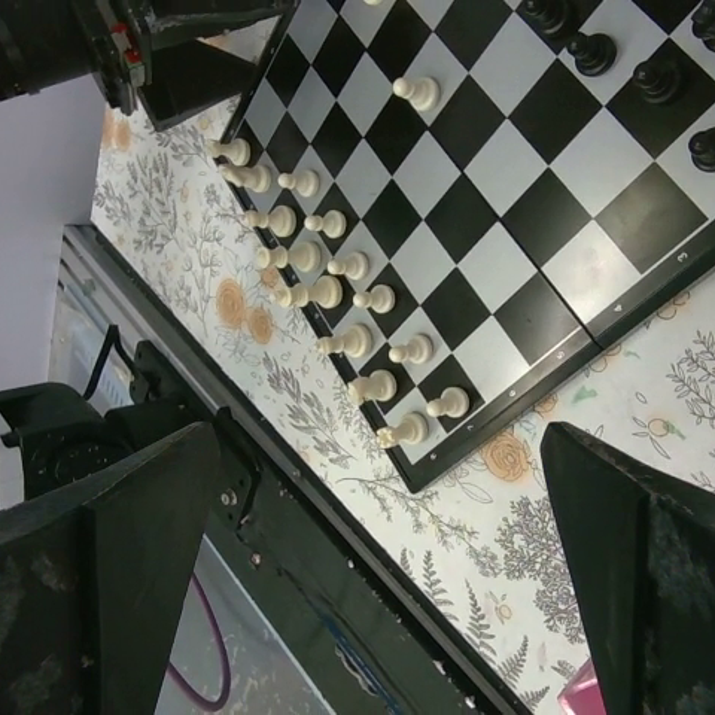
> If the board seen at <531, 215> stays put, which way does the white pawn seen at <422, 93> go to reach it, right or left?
right
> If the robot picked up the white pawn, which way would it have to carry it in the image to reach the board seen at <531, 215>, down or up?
down
